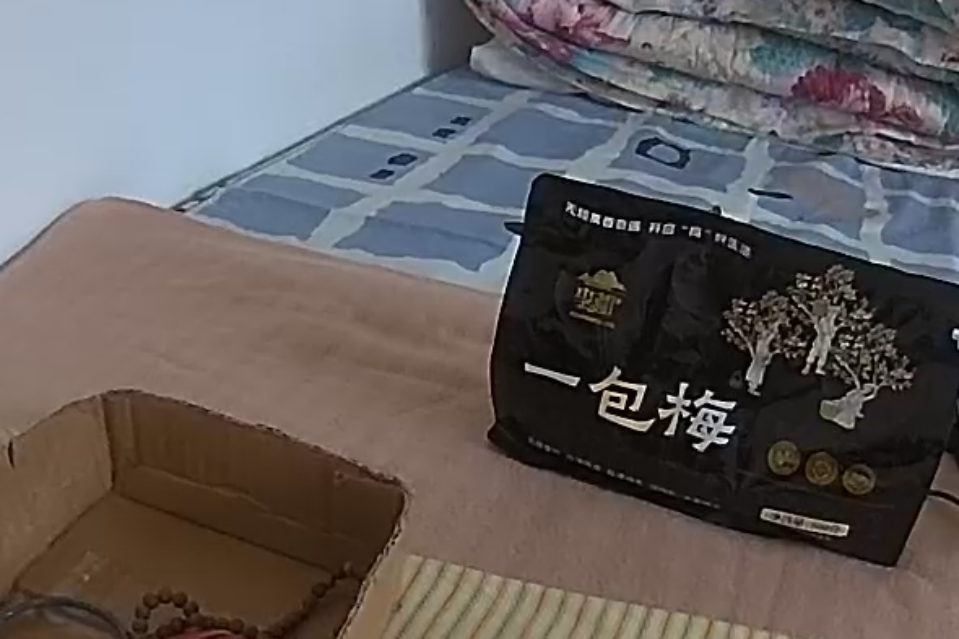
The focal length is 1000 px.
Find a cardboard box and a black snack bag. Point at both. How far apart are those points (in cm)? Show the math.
Cardboard box: pixel (121, 498), depth ≈ 47.3 cm
Black snack bag: pixel (689, 358), depth ≈ 49.2 cm
Offset across the image ≈ 29.0 cm
Depth offset = 49.2 - 47.3 = 1.9 cm
Straight-line distance = sqrt(offset across the image^2 + depth offset^2) = sqrt(29.0^2 + 1.9^2) = 29.1 cm
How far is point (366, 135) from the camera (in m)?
1.055
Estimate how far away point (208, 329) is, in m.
0.633
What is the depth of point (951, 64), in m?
1.025
